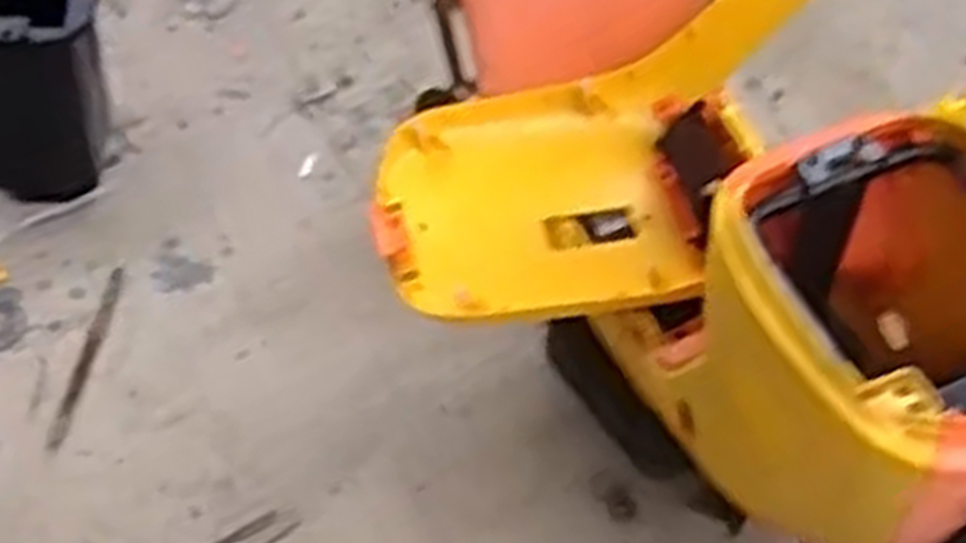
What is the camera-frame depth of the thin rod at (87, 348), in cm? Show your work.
Opposite edges: (123, 267), (49, 453)
Actual span across the view ≈ 25.5 cm
Span in the image = √((123 - 49)² + (453 - 267)²) = 200 px
Focal length ≈ 1380 px
Depth = focal length · actual span / span in the image = 1380 · 25.5 / 200 = 175.9 cm
